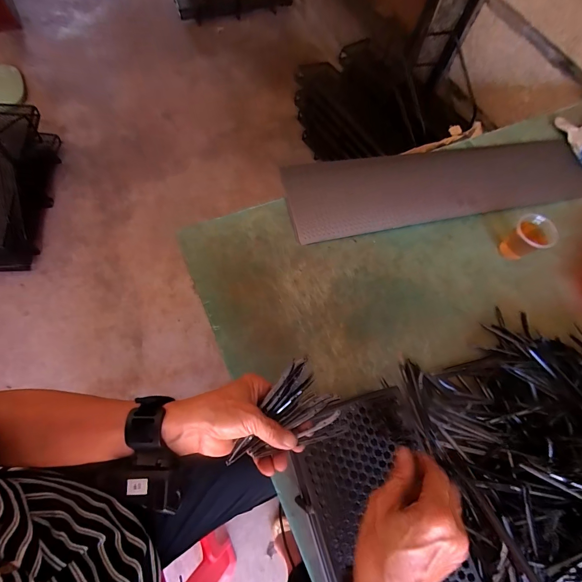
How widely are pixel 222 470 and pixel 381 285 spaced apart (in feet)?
1.241

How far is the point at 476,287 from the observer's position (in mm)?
562

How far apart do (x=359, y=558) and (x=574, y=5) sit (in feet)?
4.249

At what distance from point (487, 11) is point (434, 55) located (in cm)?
21.2

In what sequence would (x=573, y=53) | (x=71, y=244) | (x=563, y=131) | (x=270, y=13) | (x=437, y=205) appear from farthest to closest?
(x=270, y=13) > (x=71, y=244) > (x=573, y=53) > (x=563, y=131) > (x=437, y=205)

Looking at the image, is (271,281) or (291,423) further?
(271,281)

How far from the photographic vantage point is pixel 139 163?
1239mm

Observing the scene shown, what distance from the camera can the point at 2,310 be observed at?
995 mm

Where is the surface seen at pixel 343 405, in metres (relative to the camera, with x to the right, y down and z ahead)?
(0.061, 0.135, 0.371)

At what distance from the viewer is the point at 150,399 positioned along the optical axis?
28.3 cm

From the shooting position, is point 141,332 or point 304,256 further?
point 141,332

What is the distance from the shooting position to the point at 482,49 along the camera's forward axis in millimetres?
1106

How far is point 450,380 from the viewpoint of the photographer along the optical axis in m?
0.486

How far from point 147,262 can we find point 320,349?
34.21 inches

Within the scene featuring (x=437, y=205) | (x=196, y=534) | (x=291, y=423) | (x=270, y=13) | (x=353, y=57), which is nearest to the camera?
(x=291, y=423)

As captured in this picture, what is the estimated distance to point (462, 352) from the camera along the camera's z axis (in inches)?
20.07

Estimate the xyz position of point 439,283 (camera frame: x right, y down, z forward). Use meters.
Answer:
(0.255, -0.012, 0.563)

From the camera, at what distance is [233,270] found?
523 mm

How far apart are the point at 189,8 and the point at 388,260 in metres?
1.816

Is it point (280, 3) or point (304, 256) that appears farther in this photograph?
point (280, 3)

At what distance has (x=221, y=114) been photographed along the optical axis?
4.727 ft

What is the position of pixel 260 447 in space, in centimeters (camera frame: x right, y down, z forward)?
(-3.1, 15.7, 31.1)

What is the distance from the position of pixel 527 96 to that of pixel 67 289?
1.535m
